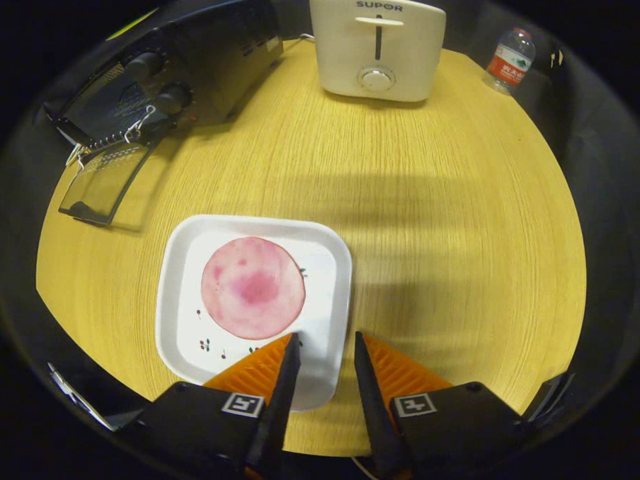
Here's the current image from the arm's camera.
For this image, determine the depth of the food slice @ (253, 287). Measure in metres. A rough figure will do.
0.15 metres
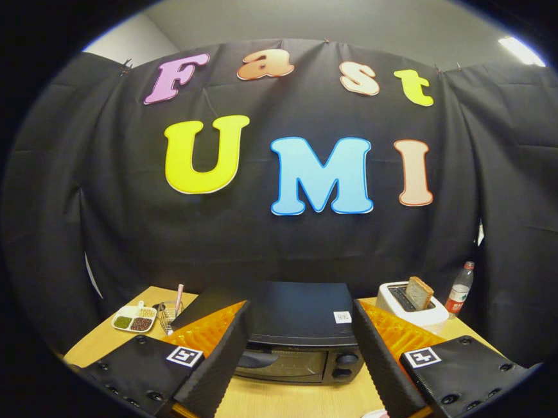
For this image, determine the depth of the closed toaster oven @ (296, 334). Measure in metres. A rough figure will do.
0.25 metres
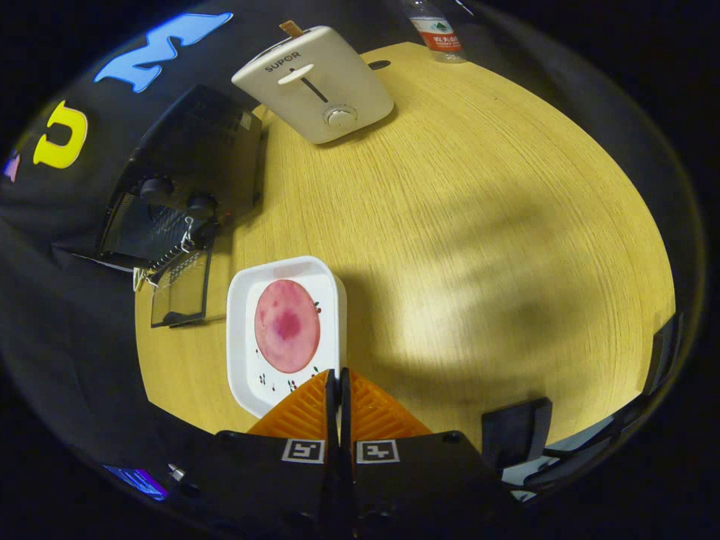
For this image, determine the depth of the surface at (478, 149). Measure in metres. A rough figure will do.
0.19 metres
